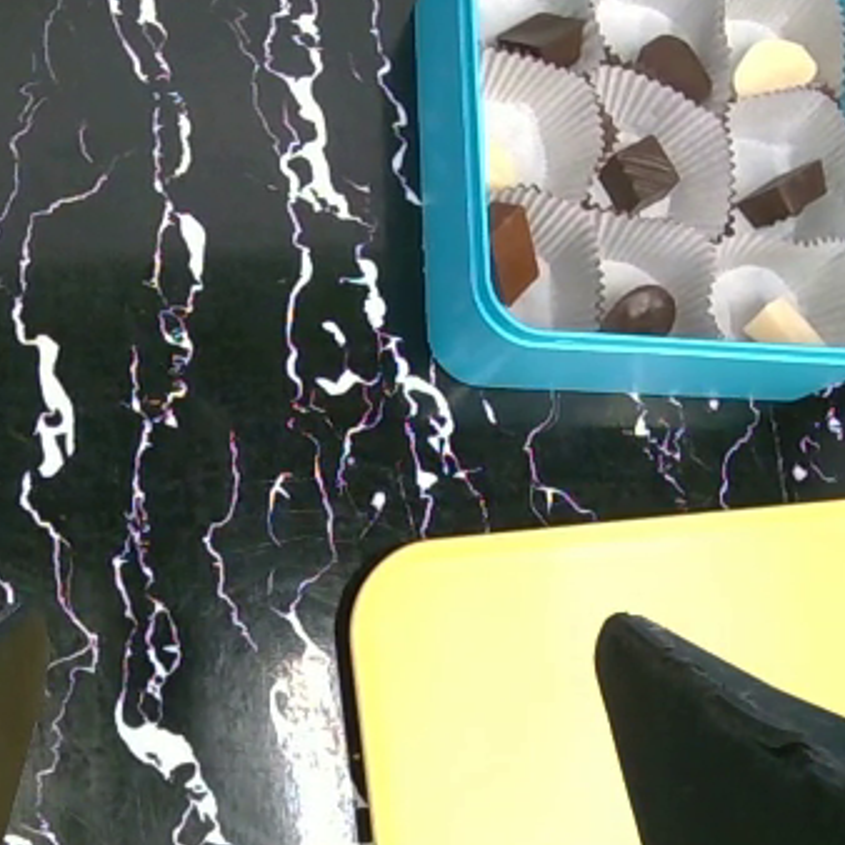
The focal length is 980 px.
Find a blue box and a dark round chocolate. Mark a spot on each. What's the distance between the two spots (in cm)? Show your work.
Blue box: at (483, 346), depth ≈ 35.3 cm
Dark round chocolate: at (643, 313), depth ≈ 39.2 cm
Gap across the image ≈ 7.3 cm
Depth gap = 39.2 − 35.3 = 3.9 cm
Total distance = √(gap across the image² + depth gap²) = √(7.3² + 3.9²) = 8.3 cm
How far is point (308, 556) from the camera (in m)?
0.365
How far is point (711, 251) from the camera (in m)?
0.388
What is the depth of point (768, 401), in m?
0.420
